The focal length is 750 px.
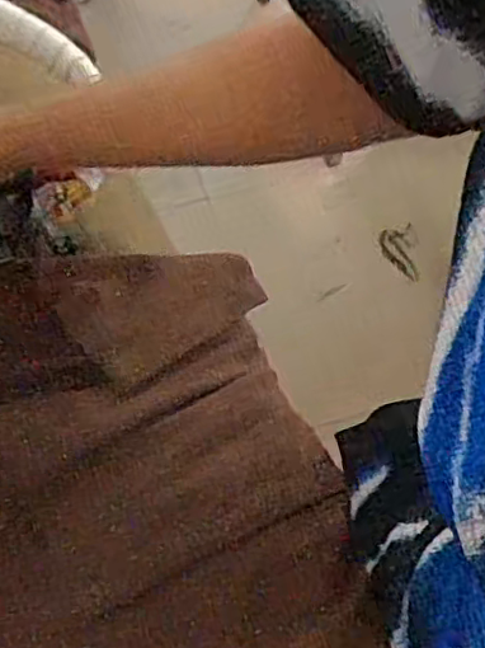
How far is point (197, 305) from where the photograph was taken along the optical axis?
603 millimetres

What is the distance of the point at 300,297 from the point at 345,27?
1.28 metres

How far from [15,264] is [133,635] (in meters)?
0.28

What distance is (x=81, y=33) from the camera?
84.2 cm

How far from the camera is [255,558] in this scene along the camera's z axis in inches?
20.72

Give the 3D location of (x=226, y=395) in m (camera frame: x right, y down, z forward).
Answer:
(-0.012, 0.056, 0.583)

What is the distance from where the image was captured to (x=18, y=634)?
488mm

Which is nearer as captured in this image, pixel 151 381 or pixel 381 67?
pixel 381 67

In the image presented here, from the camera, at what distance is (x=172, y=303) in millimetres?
596

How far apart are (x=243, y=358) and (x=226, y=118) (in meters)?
0.20

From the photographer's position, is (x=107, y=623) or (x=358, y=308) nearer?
(x=107, y=623)

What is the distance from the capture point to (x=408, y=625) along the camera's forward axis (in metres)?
0.44

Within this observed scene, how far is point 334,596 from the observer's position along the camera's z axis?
515 millimetres

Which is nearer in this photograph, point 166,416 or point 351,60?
point 351,60

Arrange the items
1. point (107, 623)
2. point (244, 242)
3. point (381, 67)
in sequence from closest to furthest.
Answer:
point (381, 67), point (107, 623), point (244, 242)

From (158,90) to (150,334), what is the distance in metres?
0.19

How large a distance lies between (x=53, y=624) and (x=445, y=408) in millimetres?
321

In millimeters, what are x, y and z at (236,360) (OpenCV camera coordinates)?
(-5, 29, 598)

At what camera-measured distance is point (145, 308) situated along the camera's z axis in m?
0.59

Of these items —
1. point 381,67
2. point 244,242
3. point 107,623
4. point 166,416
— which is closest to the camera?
point 381,67

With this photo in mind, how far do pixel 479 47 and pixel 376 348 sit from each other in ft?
4.53

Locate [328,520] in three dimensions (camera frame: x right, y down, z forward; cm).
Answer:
(6.2, 14.3, 54.5)

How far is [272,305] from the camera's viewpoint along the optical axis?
1.62 metres
